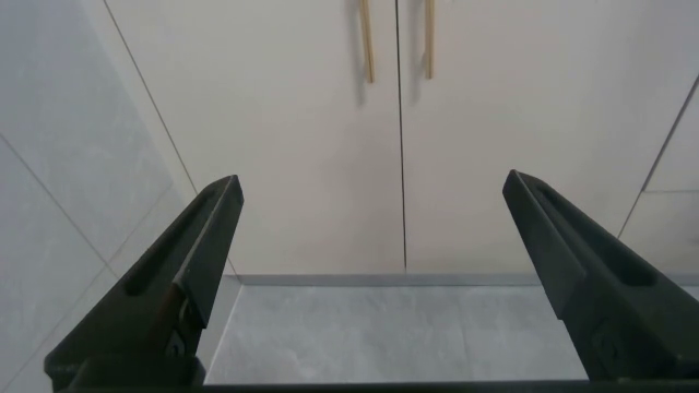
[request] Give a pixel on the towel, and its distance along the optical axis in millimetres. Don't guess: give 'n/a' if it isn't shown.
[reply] n/a
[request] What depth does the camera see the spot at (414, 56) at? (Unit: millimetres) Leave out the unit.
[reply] 507
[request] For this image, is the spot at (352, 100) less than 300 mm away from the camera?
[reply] no
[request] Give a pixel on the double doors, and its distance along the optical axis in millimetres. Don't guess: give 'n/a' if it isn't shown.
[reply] (273, 131), 600 mm
